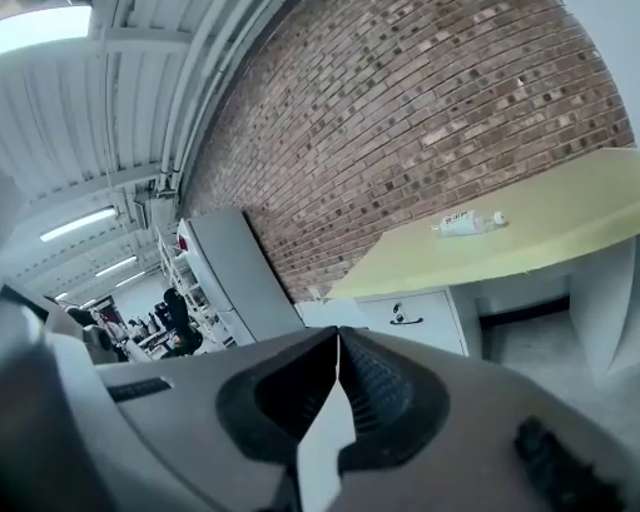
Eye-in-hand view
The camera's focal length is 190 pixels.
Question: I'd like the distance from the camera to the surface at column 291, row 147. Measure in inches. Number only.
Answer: 46.7

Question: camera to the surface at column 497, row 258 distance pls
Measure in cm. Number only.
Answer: 28.5

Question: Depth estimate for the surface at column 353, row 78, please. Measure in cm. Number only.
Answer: 74.7

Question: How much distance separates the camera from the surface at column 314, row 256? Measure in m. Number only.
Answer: 1.494

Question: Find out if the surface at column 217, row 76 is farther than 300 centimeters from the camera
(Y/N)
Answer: N

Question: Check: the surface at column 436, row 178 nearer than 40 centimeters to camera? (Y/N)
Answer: N

